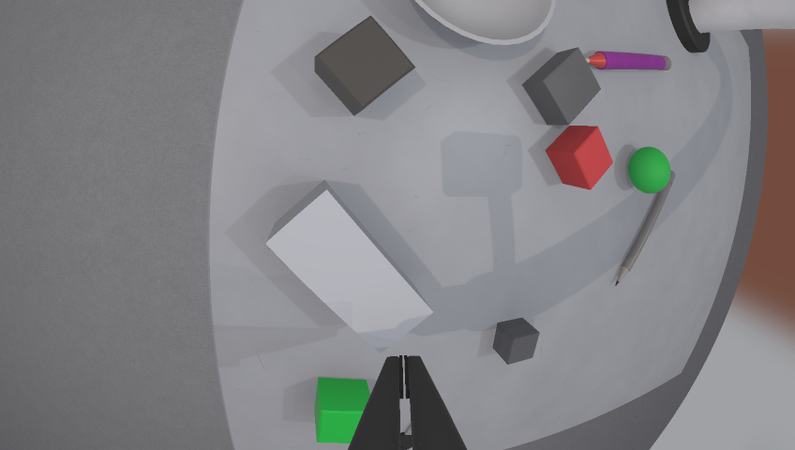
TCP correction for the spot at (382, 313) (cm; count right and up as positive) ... [-1, 2]
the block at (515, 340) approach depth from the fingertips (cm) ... 5
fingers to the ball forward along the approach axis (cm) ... 5
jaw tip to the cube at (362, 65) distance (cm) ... 14
